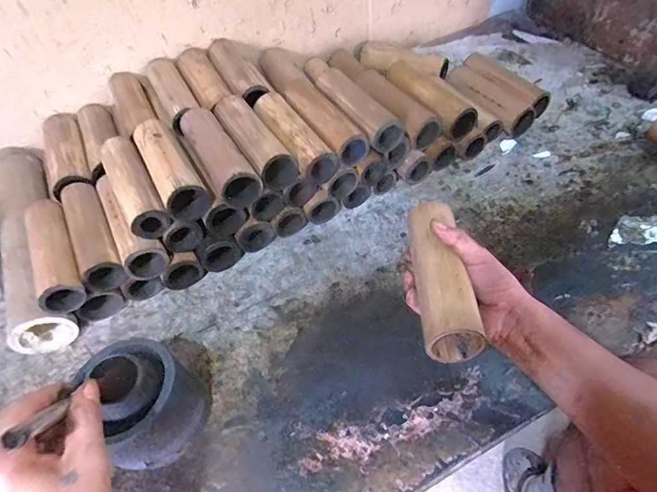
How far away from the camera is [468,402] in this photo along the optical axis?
460 mm

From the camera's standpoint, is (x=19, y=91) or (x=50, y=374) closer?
(x=50, y=374)

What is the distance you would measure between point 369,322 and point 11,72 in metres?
0.665

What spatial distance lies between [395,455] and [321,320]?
0.601 ft

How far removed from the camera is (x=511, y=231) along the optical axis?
0.603 m

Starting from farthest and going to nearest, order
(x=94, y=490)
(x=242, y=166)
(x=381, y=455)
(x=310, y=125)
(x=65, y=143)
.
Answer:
(x=65, y=143), (x=310, y=125), (x=242, y=166), (x=381, y=455), (x=94, y=490)

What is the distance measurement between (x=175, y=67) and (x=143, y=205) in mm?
333

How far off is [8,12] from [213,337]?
0.550 metres

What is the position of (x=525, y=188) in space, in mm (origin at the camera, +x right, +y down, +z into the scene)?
(316, -92, 655)

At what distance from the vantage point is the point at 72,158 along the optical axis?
2.139 feet

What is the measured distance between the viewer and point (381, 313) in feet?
1.793

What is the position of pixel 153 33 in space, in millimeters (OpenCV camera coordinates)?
(-289, -354, 708)

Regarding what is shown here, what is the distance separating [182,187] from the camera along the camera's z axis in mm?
516

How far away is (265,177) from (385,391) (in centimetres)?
31.0

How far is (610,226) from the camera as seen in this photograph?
0.588m

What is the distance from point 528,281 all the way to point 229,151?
17.16 inches

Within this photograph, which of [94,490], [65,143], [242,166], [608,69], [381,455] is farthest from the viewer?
[608,69]

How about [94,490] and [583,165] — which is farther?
[583,165]

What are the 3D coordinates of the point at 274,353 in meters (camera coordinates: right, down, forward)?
(-0.066, 0.134, 0.525)

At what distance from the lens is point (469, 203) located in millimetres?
651

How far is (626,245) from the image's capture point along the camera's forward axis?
570 mm

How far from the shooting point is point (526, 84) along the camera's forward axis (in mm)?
725

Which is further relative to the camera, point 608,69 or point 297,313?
point 608,69
